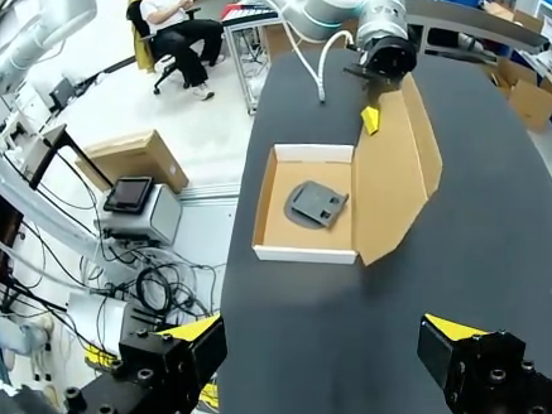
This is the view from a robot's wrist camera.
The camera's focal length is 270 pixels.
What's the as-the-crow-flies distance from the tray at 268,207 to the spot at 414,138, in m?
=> 0.261m
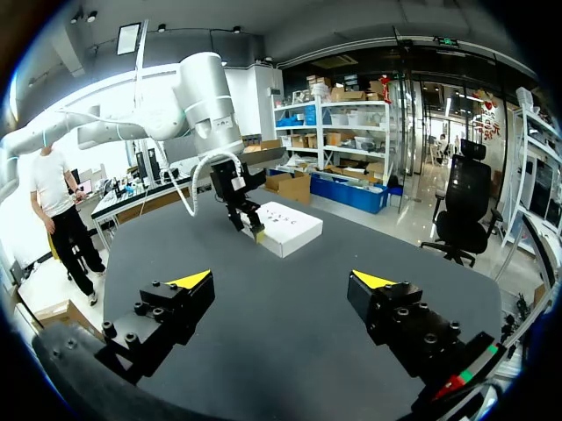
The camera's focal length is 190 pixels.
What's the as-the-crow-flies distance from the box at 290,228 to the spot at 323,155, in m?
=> 2.824m
